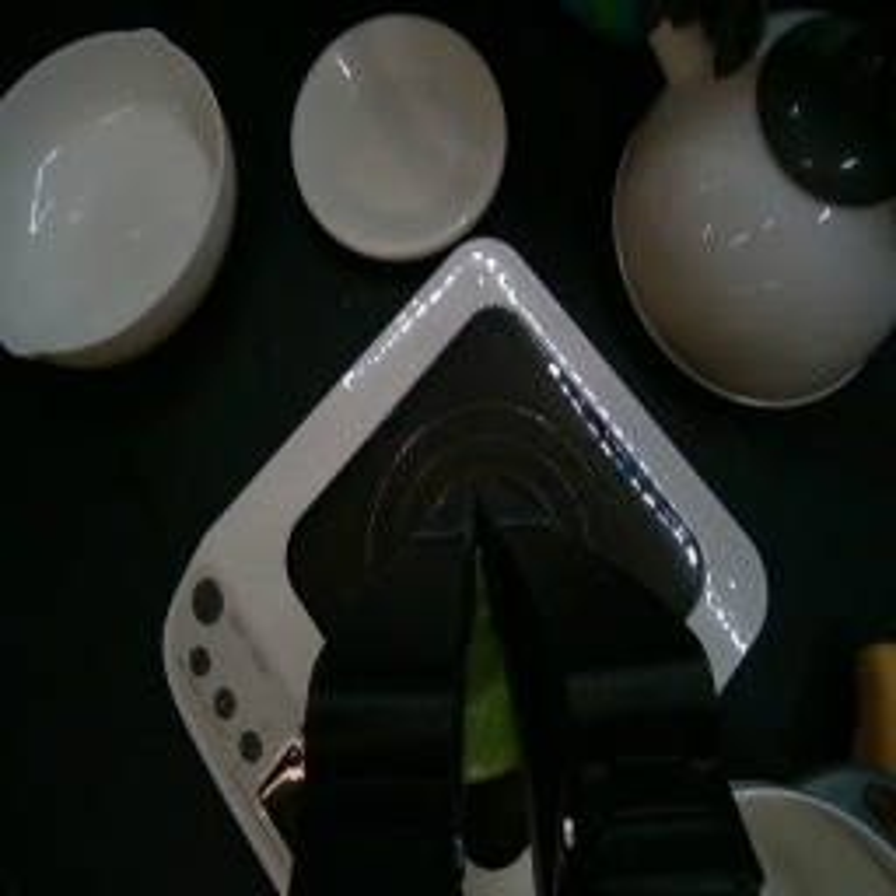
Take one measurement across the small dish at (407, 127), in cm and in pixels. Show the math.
True size ≈ 9.6 cm
Edge pixels: (292, 138), (505, 138)
Size in pixels = 505 − 292 = 213 px
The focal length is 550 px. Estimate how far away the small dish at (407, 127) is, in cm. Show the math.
Distance = focal length × true size / size in pixels = 550 × 9.6 / 213 = 24.8 cm
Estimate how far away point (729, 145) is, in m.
0.19
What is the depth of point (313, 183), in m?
0.24
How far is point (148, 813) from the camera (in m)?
0.19
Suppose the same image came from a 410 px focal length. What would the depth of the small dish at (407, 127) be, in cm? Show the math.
Distance = focal length × true size / size in pixels = 410 × 9.6 / 213 = 18.5 cm
